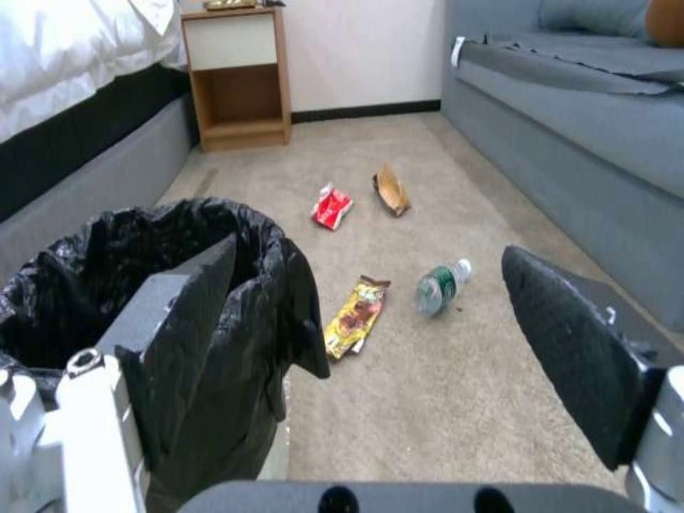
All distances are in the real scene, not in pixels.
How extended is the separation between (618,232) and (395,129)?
44.42 inches

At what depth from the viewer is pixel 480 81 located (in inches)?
50.94

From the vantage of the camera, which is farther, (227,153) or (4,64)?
(227,153)

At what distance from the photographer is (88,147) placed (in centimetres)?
92.0

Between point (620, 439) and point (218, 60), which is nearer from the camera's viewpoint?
point (620, 439)

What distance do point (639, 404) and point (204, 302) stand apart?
0.115 meters

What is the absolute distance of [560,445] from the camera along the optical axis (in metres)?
0.489

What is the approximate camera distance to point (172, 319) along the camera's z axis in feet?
0.297

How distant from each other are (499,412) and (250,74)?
5.212 ft

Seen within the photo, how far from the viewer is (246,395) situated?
0.300m

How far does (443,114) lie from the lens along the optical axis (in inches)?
72.35

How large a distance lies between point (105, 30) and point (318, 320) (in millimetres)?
931

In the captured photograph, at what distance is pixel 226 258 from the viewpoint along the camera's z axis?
130mm

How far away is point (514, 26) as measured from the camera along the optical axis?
1.590m

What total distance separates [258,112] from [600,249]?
1.502 meters

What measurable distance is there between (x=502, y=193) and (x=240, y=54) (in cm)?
112.4

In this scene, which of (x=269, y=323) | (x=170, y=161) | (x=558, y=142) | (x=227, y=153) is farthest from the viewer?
(x=227, y=153)

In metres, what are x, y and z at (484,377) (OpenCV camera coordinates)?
(0.244, 0.155, 0.586)

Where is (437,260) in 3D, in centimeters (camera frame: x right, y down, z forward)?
(23.8, 0.8, 85.2)

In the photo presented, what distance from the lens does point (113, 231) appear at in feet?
1.346

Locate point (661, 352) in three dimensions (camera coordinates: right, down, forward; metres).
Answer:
(0.073, 0.016, 0.078)

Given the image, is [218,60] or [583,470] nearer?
[583,470]

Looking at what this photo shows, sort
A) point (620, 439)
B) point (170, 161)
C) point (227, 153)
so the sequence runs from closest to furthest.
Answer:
point (620, 439), point (170, 161), point (227, 153)
